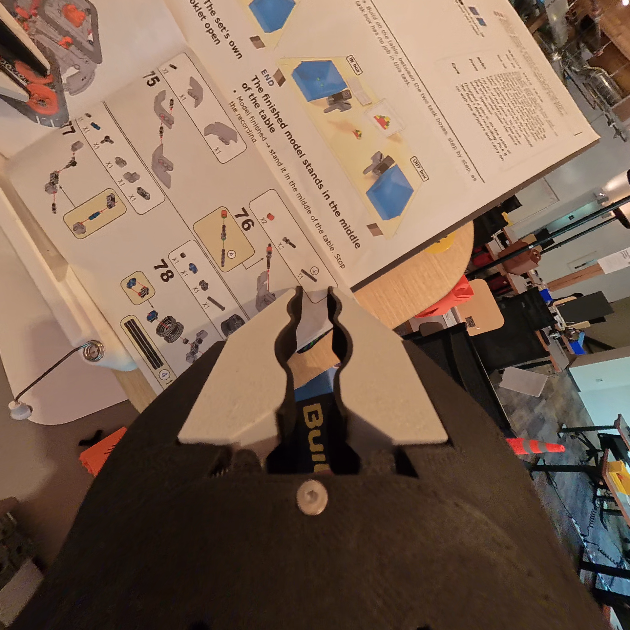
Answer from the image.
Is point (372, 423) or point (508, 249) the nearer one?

point (372, 423)

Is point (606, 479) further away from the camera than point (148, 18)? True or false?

true

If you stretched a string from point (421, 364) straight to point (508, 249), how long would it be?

409.6cm

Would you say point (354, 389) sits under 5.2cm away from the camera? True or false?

false

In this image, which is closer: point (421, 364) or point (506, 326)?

point (421, 364)

